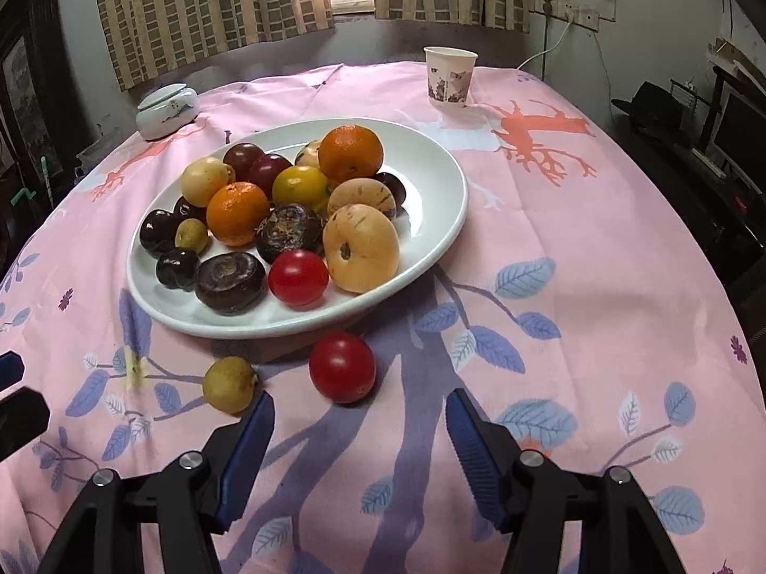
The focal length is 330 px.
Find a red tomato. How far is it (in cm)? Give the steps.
Position in the image: (341, 364)
Edge pixels: (335, 333), (349, 402)
Size in pixels = √((349 − 335)² + (402 − 333)²) = 70 px
True size ≈ 3.1 cm
Depth = focal length × true size ÷ size in pixels = 330 × 3.1 ÷ 70 = 14.6 cm
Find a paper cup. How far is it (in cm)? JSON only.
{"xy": [450, 66], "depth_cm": 31.2}
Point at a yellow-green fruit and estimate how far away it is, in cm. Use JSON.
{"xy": [229, 383], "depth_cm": 14.1}
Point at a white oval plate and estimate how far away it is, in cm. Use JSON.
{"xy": [432, 219], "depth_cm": 20.1}
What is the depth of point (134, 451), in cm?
13.7
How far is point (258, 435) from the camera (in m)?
0.098
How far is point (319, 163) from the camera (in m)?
0.210
